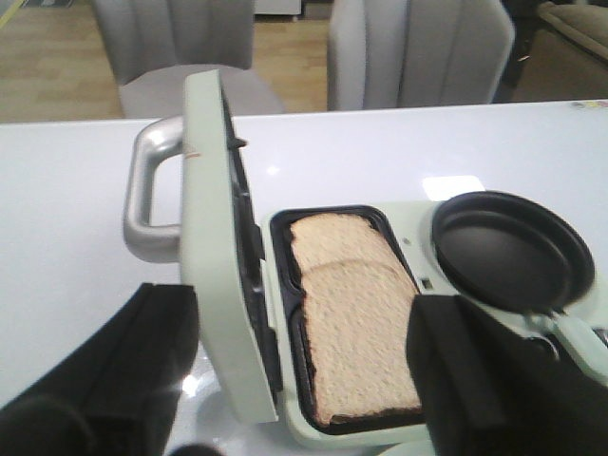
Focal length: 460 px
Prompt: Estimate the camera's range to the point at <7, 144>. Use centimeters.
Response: About 64 cm from the camera.

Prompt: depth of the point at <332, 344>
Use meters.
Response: About 0.39 m from the camera.

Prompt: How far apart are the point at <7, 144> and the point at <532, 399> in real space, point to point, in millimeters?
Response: approx 721 mm

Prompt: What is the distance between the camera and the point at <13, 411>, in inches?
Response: Maybe 3 in.

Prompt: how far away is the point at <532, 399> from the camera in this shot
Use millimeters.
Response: Roughly 74 mm from the viewpoint.

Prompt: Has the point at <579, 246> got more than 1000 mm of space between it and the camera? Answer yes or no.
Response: No

